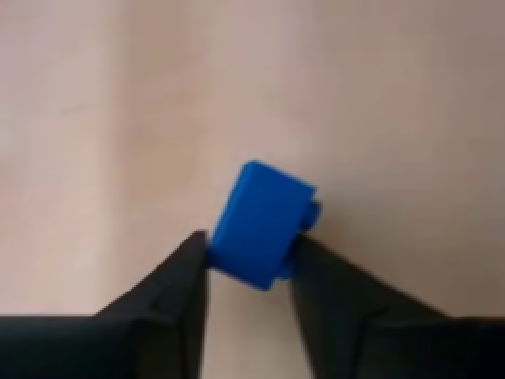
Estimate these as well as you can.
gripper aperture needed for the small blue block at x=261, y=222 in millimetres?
22 millimeters
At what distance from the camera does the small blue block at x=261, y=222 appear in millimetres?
96 millimeters
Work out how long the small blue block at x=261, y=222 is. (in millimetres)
33 millimeters
